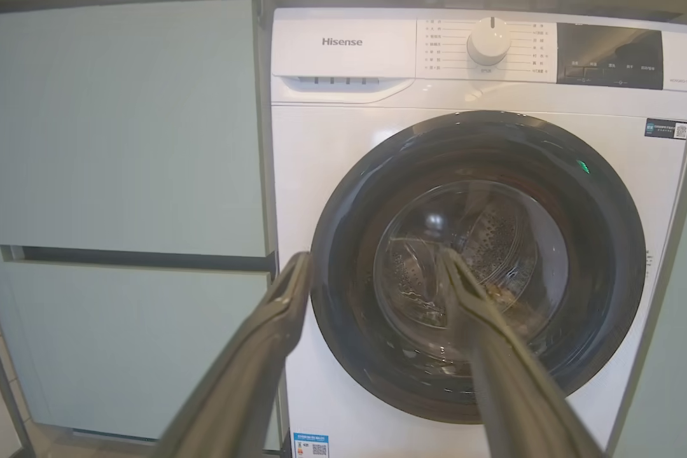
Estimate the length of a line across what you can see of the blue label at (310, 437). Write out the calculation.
Actual span ≈ 6.3 cm
Edges: (293, 436), (328, 439)
Span in the image = √((328 - 293)² + (439 - 436)²) = 35 px
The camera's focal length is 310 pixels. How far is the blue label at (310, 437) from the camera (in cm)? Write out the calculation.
Depth = focal length × actual span / span in the image = 310 × 6.3 / 35 = 55.8 cm
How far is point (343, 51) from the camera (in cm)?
42.3
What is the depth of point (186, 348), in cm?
53.2
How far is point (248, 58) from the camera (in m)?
0.42
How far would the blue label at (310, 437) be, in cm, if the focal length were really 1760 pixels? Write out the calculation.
Depth = focal length × actual span / span in the image = 1760 × 6.3 / 35 = 316.8 cm
